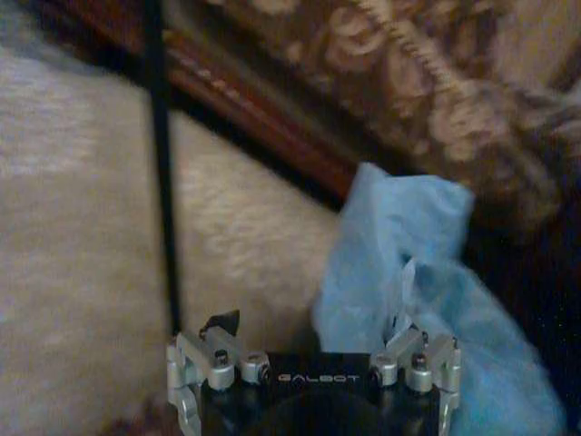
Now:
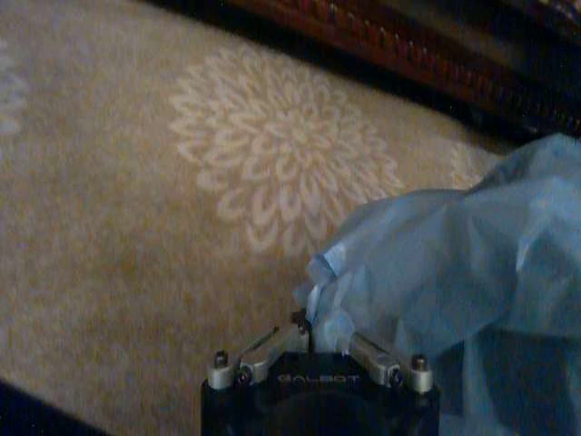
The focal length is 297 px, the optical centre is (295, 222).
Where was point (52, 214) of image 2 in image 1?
[103, 208]
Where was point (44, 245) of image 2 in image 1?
[96, 222]
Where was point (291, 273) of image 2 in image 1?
[252, 298]
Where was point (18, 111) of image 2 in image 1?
[90, 146]
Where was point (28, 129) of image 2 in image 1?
[94, 157]
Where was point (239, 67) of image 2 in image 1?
[234, 167]
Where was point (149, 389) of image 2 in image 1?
[150, 323]
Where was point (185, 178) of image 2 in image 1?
[188, 218]
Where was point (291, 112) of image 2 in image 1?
[267, 205]
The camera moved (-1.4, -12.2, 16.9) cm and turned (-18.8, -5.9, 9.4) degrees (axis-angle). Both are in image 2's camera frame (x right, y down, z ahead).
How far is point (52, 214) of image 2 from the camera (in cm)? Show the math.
Same point in image 1: (103, 208)
Lens distortion: small
Corrected for the turn = (103, 208) rotated by (18.8, 5.9, -9.4) degrees = (128, 140)
Parallax in x = 128 − 52 = 76 px
Pixels from centre = 128 − 295 = -167 px
Depth = (focal length × move right − pixels from centre × move ahead) ÷ parallax = (297 × (-1.4) − (-167) × 16.9) ÷ 76 = (-415.8 − (-2822.3)) ÷ 76 = 2406.5 ÷ 76 = 31.7 cm
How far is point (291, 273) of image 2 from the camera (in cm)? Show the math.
Same point in image 1: (252, 298)
Lens distortion: small, but non-square pixels can throw off triangulation
Depth ≈ 39.1 cm
